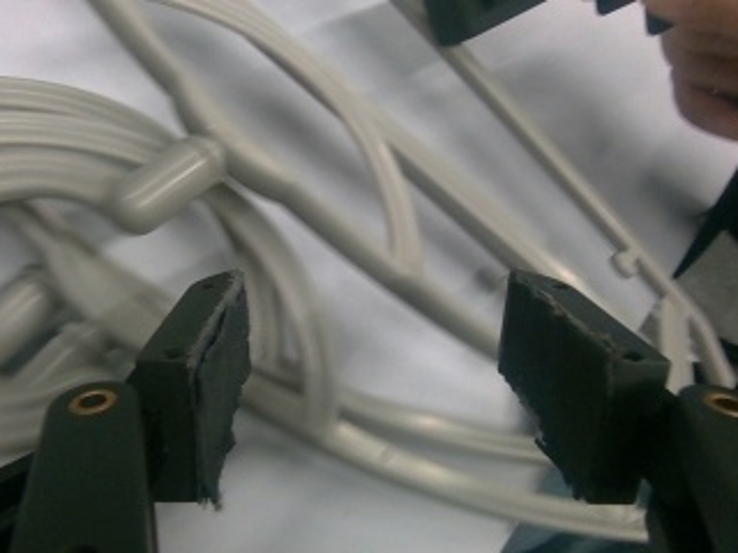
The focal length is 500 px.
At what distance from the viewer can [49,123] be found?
0.119 meters

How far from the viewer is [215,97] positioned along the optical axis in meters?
0.175

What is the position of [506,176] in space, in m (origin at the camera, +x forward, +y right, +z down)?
(0.230, 0.061, -0.045)

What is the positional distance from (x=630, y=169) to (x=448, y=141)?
11.8 centimetres

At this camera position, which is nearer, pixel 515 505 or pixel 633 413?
pixel 633 413

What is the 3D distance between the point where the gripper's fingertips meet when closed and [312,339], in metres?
0.035

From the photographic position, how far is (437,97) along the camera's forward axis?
228mm

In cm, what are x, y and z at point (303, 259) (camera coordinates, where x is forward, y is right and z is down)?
(16.8, -2.2, -0.6)

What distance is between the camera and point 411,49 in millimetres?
232

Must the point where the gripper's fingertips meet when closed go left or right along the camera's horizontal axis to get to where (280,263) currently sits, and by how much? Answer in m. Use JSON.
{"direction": "left", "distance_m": 0.026}

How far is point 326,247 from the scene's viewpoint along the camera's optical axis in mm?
174

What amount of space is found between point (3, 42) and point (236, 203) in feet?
0.307

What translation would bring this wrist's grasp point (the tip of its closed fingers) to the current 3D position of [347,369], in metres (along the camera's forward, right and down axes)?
(0.048, -0.008, 0.023)

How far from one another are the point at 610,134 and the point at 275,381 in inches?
9.23

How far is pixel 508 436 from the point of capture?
176mm

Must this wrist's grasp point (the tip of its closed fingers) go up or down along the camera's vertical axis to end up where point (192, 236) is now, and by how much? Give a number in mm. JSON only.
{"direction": "up", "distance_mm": 20}

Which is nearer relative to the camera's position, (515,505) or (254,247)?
(254,247)

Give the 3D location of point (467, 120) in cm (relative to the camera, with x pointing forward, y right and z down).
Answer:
(23.2, 4.4, -7.1)

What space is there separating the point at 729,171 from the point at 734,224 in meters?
0.042

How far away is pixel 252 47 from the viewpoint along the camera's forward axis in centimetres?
19.0

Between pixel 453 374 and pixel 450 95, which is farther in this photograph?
pixel 450 95

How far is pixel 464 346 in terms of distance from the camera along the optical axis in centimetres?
18.5

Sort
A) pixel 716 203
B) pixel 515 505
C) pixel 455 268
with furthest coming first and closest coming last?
pixel 716 203 → pixel 455 268 → pixel 515 505

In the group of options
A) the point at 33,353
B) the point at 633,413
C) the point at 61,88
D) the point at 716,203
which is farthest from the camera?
the point at 716,203

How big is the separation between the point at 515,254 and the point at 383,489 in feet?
0.328

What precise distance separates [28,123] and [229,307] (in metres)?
0.079

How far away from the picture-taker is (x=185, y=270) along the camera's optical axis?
0.148m
